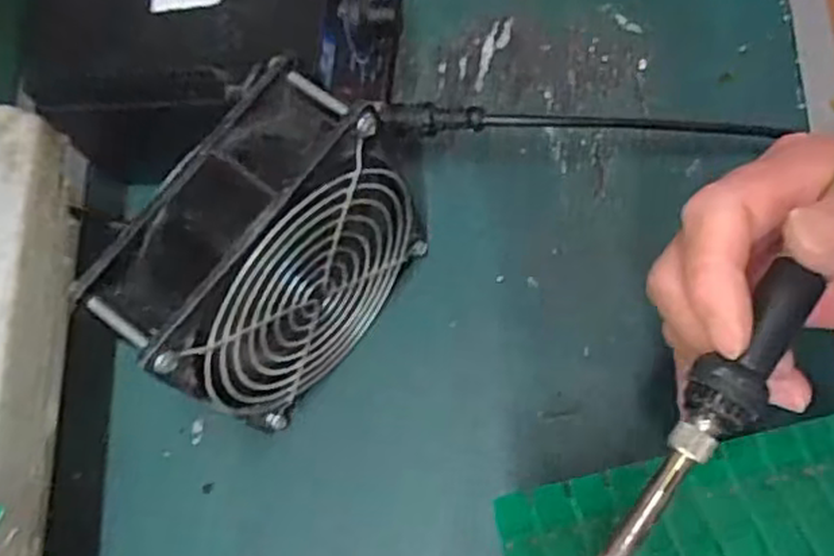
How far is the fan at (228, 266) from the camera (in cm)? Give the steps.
Endpoints: (373, 107), (145, 371)
Actual size ~ 14.2 cm
Size in pixels = sqrt((373 - 145)**2 + (371 - 107)**2) = 349 px
Focal length ~ 780 px
Distance = focal length * actual size / size in pixels = 780 * 14.2 / 349 = 31.7 cm
